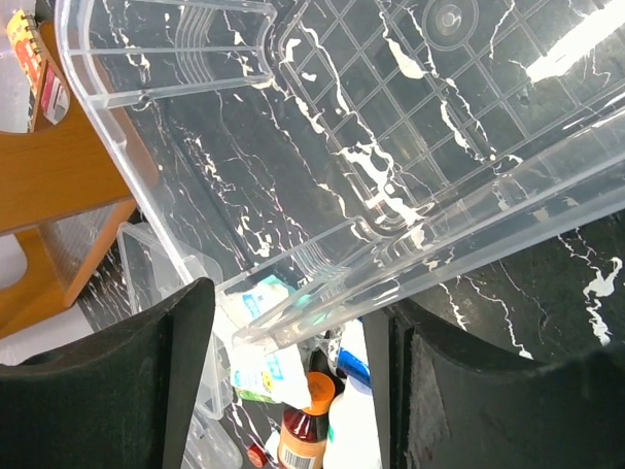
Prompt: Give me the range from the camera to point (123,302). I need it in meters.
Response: It's 0.590 m away.

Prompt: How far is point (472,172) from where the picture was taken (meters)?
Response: Estimated at 0.202 m.

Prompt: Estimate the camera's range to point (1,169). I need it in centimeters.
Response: About 31.1 cm from the camera.

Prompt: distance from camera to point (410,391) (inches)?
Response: Point (410,391) sits about 3.5 in away.

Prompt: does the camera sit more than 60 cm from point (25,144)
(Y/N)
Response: N

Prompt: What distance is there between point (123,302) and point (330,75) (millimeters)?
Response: Approximately 496 mm.

